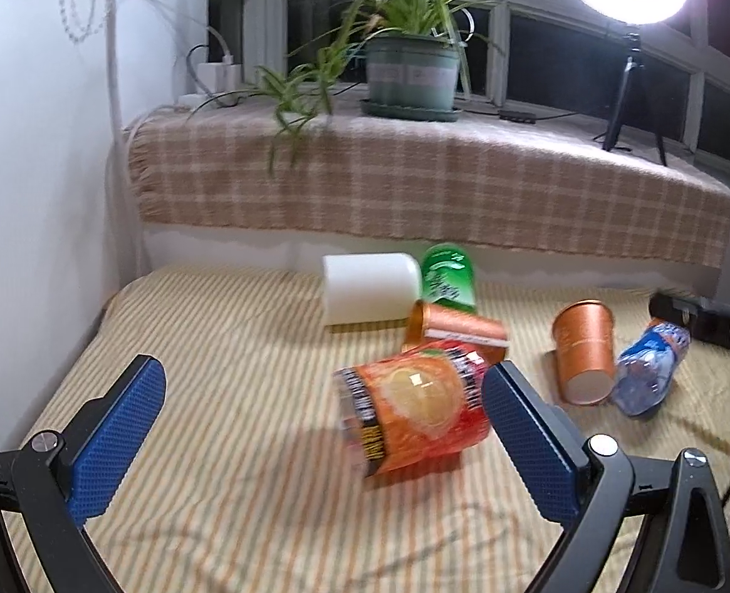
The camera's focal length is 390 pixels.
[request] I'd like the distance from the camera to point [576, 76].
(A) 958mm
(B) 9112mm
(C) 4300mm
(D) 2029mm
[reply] (A)
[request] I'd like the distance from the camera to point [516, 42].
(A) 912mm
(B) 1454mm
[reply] (A)
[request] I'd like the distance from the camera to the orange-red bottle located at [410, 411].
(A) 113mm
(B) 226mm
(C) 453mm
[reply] (B)
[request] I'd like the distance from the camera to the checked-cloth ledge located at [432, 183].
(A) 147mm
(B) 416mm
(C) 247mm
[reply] (B)
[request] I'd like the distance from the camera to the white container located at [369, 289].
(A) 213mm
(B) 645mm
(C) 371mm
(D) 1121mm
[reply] (C)
